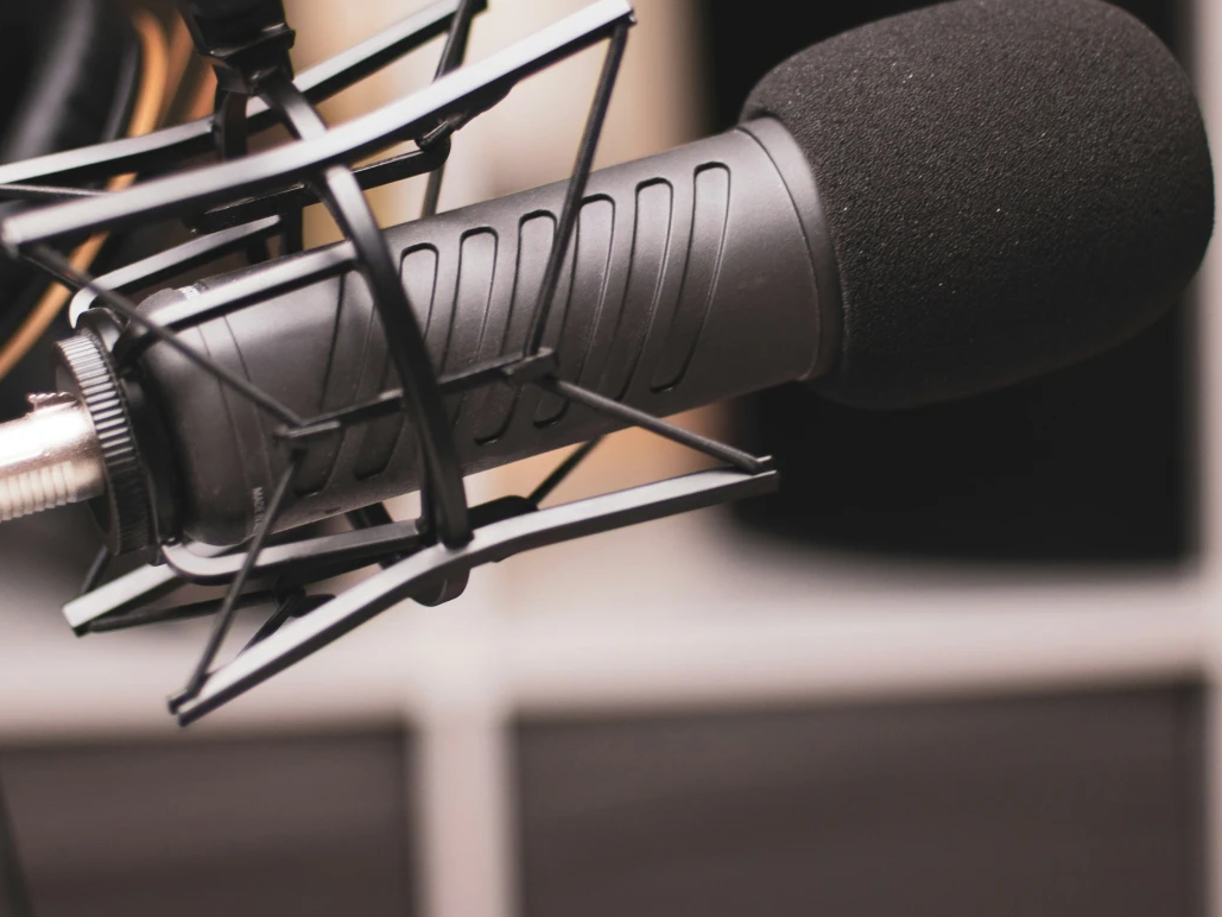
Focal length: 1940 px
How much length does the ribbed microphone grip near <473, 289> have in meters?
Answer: Roughly 0.119 m.
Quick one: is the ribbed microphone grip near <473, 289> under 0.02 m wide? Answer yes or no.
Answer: No.
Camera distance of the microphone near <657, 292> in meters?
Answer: Roughly 0.346 m.
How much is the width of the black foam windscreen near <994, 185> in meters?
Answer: Roughly 0.074 m.
